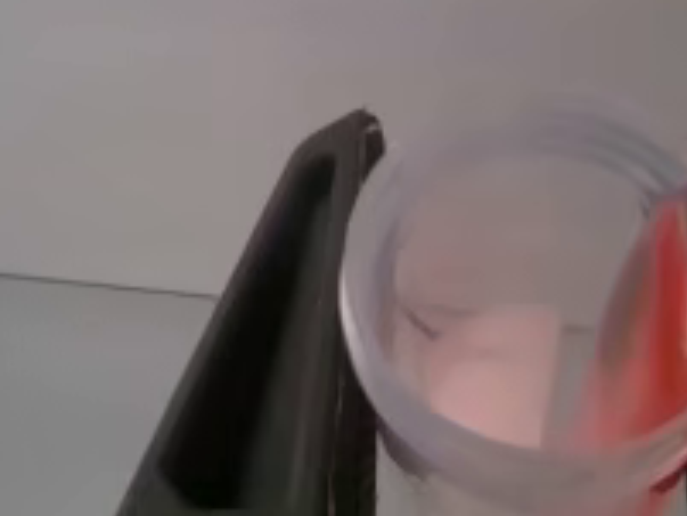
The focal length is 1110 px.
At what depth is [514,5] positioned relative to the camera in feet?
2.602

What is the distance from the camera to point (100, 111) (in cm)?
93.7

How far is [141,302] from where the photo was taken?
110.8cm

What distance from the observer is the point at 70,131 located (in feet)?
3.148

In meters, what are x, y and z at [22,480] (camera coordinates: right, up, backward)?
(-0.312, -0.216, -1.112)

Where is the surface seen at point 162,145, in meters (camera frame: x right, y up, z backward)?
(-0.153, 0.098, -0.955)

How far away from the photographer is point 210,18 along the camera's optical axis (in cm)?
84.6

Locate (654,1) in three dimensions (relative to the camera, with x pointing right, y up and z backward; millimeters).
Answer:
(224, 184, -772)

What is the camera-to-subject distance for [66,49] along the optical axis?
89.3 cm

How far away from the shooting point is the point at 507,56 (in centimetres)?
82.8

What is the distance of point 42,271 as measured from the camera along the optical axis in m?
1.109

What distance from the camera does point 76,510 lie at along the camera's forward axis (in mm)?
1101
